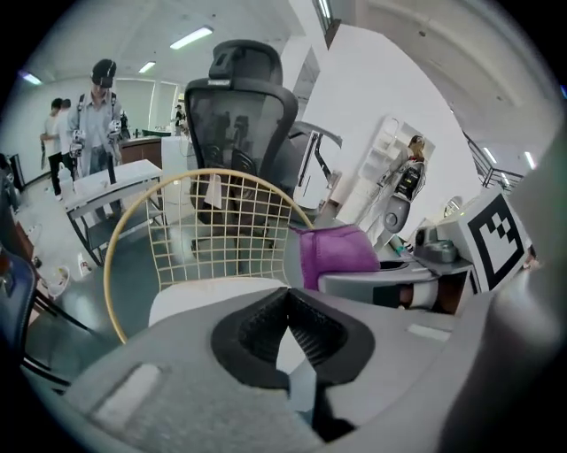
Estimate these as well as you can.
(1) Depth of the spot at (376, 169) from the viewer, in centimetres?
Solution: 184.2 cm
(2) Estimate depth: the spot at (161, 234). I need it in centimetres.
Solution: 83.5 cm
(3) What's the depth of the seat at (204, 295) in this frame, in centimetres?
Solution: 30.7 cm
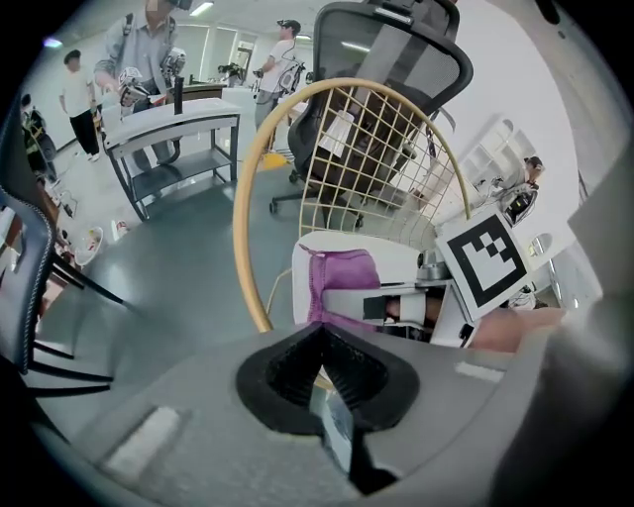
(4) Depth of the spot at (422, 243) from the viewer, in centimetres?
Solution: 141.1 cm
(5) Estimate depth: the cloth at (342, 282). I need it in centimetres.
Solution: 16.5 cm
(6) What's the depth of the seat at (402, 259) in this frame, in centimetres?
Solution: 35.3 cm
